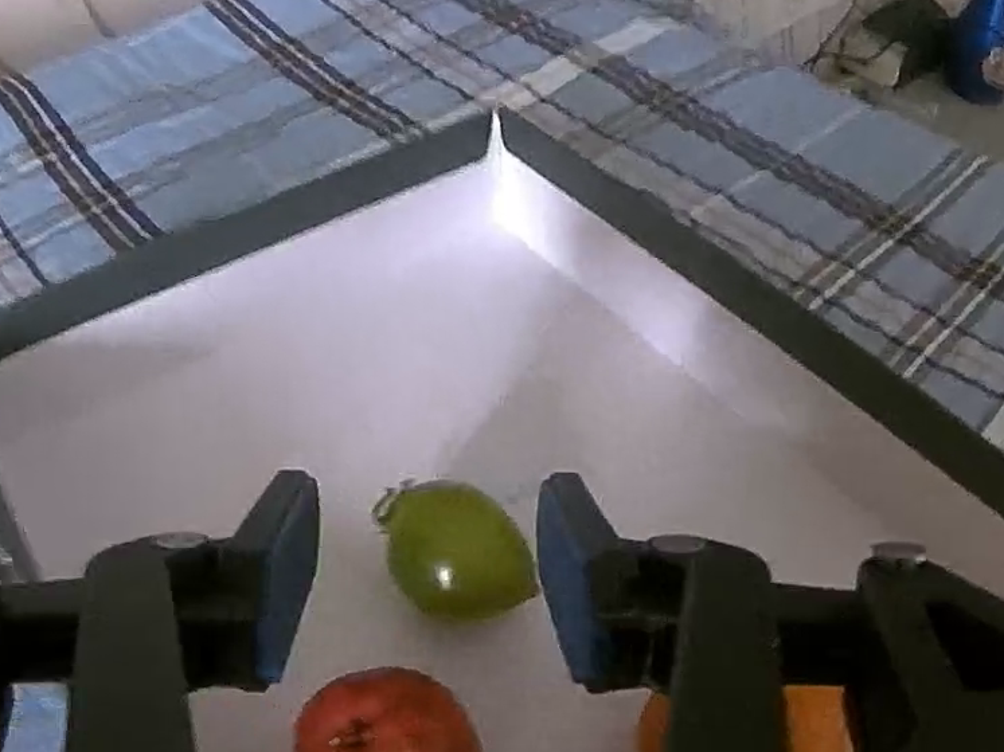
Assess: is the small green fruit @ (458, 552) too wide for a finger spread of 2.5 inches? Format: JSON

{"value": false}

To get the red pomegranate-looking fruit @ (389, 721) over to the white tray @ (215, 387), would it have to move closer to the camera or farther from the camera? Format: JSON

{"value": "farther"}

With respect to the red pomegranate-looking fruit @ (389, 721), is the white tray @ (215, 387) on the right or the left as seen in the photo? Format: JSON

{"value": "left"}

Which side of the image would the small green fruit @ (458, 552) move toward on its way to the white tray @ (215, 387), the left or the right? Format: JSON

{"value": "left"}

With respect to the picture, does the red pomegranate-looking fruit @ (389, 721) head down or up to reach the white tray @ (215, 387)? Format: JSON

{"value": "up"}

Which way, up or down in the image, would the red pomegranate-looking fruit @ (389, 721) have to slide to end up at the small green fruit @ (458, 552)? Format: JSON

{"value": "up"}

